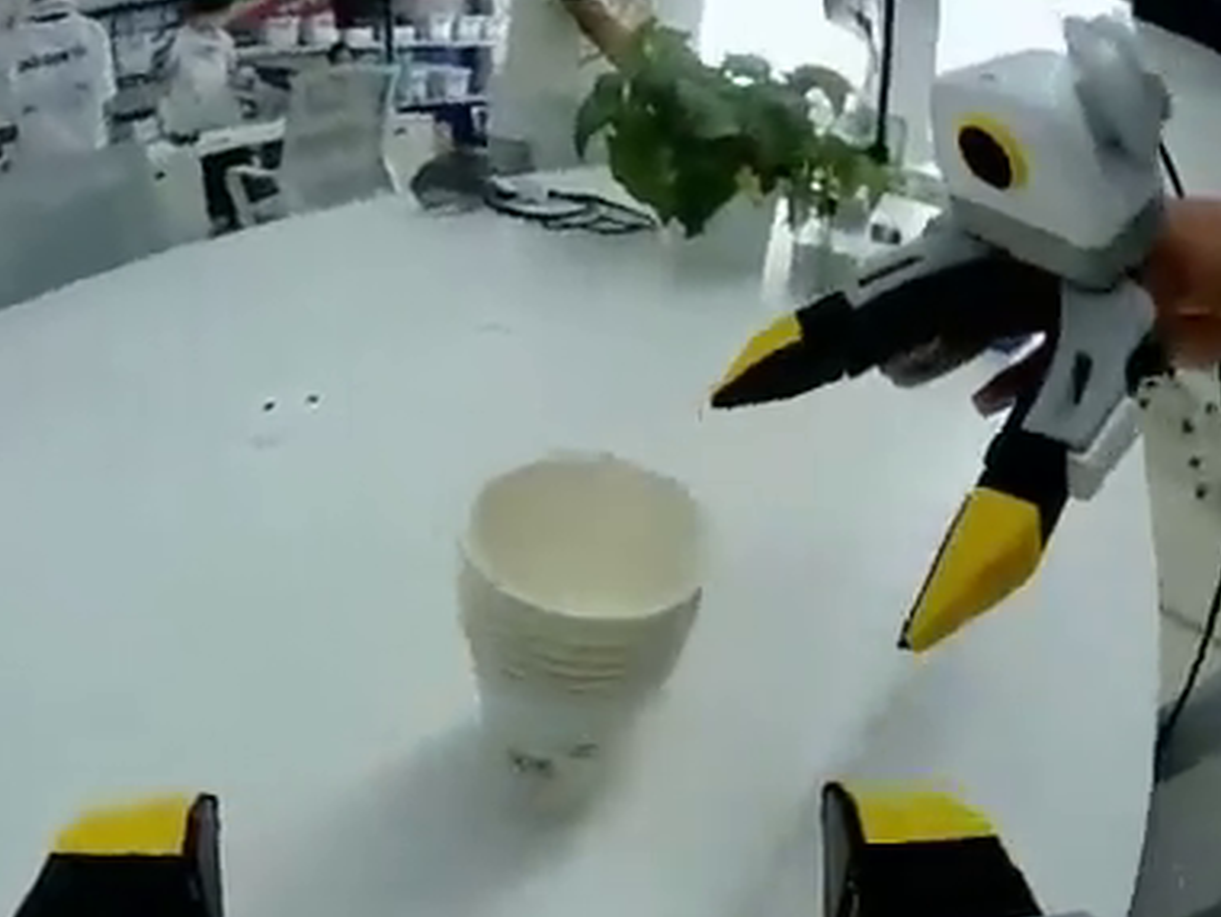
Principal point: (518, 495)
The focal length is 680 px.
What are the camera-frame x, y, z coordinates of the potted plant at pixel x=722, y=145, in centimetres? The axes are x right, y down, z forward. (23.6, -38.5, 67.5)
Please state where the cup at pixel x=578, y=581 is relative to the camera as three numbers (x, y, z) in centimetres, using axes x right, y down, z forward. (1.8, 2.7, 18.9)
